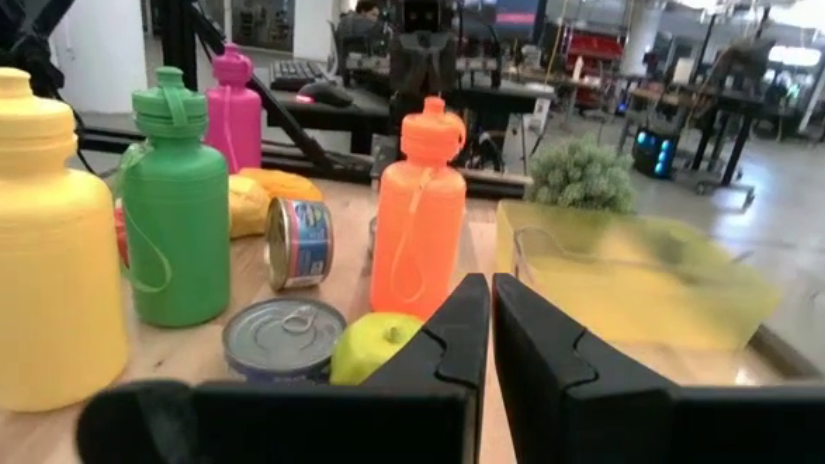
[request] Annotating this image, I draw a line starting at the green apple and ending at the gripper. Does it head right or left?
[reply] Right
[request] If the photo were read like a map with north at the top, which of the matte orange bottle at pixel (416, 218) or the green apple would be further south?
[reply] The green apple
